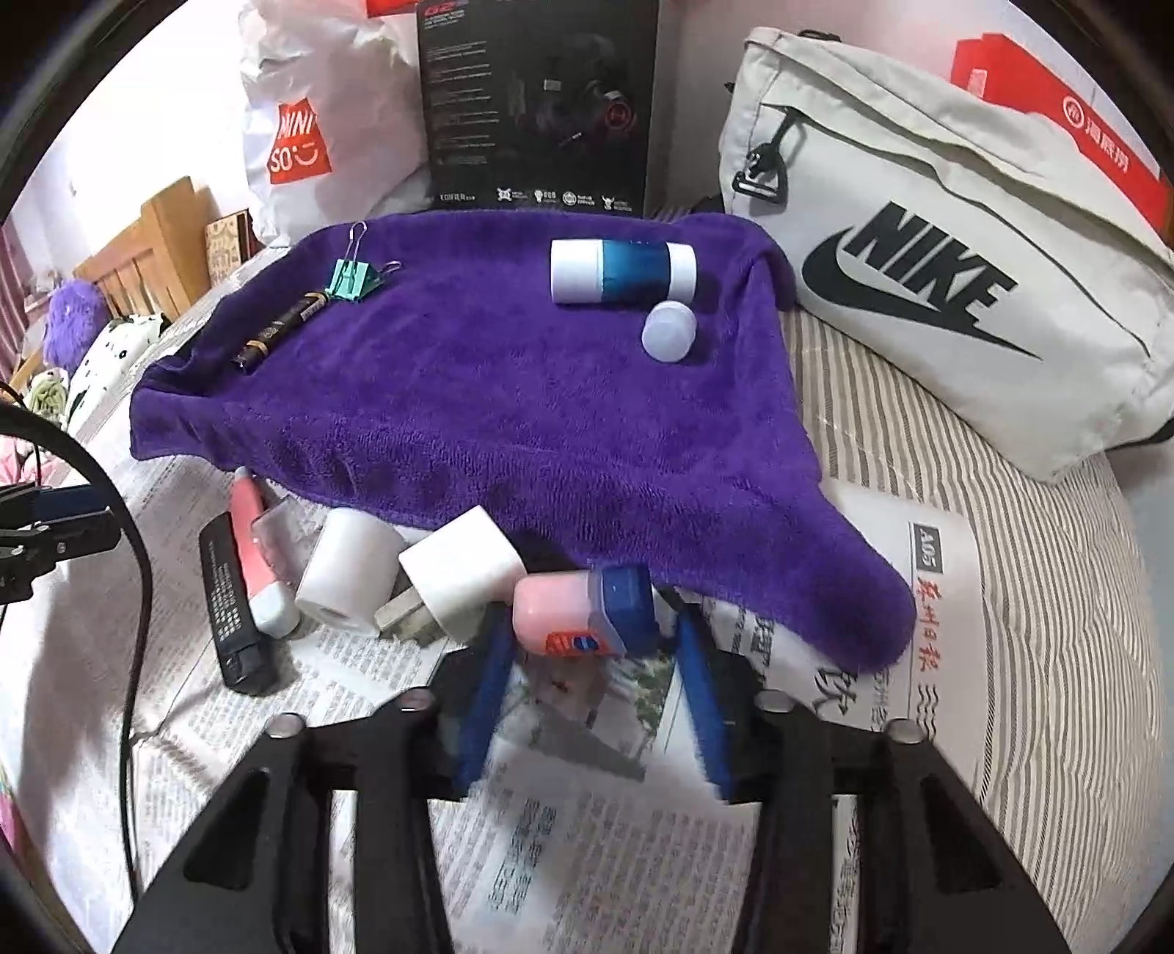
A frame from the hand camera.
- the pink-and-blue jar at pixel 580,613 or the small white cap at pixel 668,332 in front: the pink-and-blue jar
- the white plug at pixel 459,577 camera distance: 0.11 m
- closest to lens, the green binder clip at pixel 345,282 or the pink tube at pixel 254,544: the pink tube
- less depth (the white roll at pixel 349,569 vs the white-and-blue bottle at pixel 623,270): the white roll
